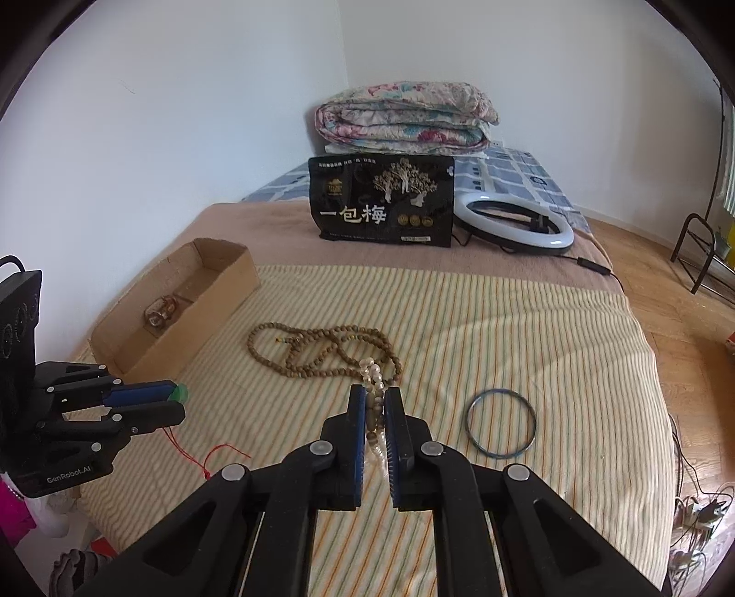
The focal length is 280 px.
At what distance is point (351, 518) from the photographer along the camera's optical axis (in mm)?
181

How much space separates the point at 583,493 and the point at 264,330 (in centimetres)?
38.5

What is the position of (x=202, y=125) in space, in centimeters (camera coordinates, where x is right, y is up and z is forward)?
(-46.7, 54.4, 54.9)

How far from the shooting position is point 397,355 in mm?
289

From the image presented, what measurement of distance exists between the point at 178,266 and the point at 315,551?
46.5 centimetres

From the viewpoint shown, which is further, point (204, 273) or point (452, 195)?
point (204, 273)

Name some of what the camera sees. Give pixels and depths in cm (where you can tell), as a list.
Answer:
- dark bangle (501,422)
- black snack bag (381,202): 41.9 cm
- folded quilt (404,117): 90.7 cm
- ring light (514,223)
- pearl necklace (373,381)

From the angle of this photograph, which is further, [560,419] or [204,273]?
[204,273]

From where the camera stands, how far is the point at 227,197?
73.7 centimetres

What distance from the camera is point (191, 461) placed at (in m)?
0.214

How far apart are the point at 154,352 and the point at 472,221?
493mm

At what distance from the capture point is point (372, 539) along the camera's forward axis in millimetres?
167

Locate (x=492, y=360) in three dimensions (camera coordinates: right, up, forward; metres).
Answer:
(0.128, -0.043, 0.272)

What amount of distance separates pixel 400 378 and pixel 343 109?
44.51 inches

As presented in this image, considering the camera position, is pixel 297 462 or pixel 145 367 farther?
pixel 145 367

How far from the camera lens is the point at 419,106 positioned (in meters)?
0.839

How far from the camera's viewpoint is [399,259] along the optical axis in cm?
41.9

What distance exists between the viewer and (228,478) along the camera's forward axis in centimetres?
6.2
